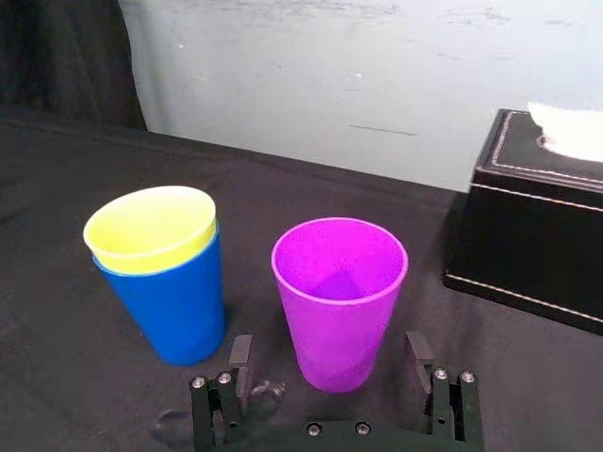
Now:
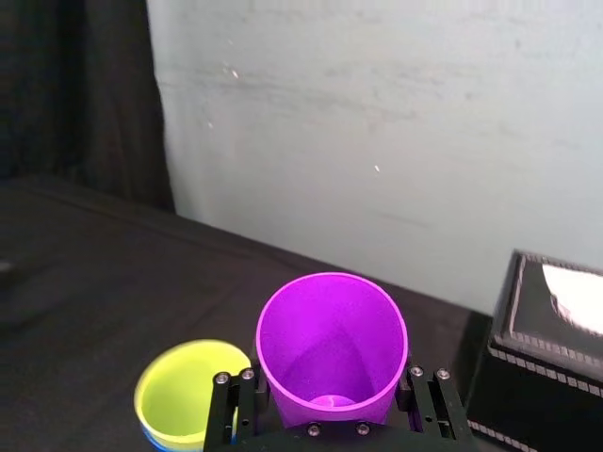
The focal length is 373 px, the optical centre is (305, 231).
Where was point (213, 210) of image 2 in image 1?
hidden
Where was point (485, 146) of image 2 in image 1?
[471, 36]
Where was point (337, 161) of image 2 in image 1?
[317, 72]
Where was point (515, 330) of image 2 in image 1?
[500, 163]
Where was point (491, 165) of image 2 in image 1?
[477, 57]
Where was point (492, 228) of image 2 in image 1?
[479, 128]
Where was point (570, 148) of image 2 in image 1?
[561, 26]
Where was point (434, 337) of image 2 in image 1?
[419, 214]
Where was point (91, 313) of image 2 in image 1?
[62, 215]
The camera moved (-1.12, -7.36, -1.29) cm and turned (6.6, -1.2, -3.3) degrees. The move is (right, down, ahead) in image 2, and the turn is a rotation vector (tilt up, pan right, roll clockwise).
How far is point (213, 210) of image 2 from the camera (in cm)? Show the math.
Same point in image 1: hidden, so can't triangulate
Depth by eye ≈ 95.2 cm
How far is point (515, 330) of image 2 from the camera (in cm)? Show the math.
Same point in image 1: (500, 163)
Lens distortion: small
Without the rotation = (500, 163) rotated by (-6.6, 1.2, 3.3) degrees = (510, 218)
Disparity in y = 218 - 330 = -112 px
Pixels from centre = 218 - 231 = -13 px
Depth = (focal length * move down - pixels from centre * move ahead) / disparity = (373 * (-7.36) - (-13) * (-1.29)) / (-112) = (-2745.28 - 16.77) / (-112) = -2762.05 / (-112) = 24.7 cm
